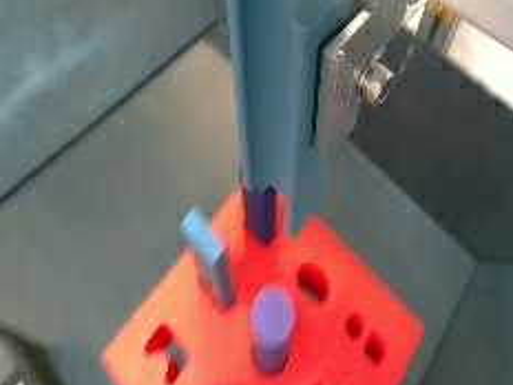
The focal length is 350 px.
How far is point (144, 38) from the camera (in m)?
0.54
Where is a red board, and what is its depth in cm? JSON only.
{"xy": [354, 344], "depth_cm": 34.6}
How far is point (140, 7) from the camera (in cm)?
53.7
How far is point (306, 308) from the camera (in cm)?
35.9
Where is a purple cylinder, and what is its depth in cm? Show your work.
Position in the image: (275, 308)
Edges: (253, 329), (292, 329)
Size in pixels = 292 - 253 = 39 px
Physical size: about 2.9 cm
Distance = focal length * physical size / size in pixels = 350 * 2.9 / 39 = 26.0 cm
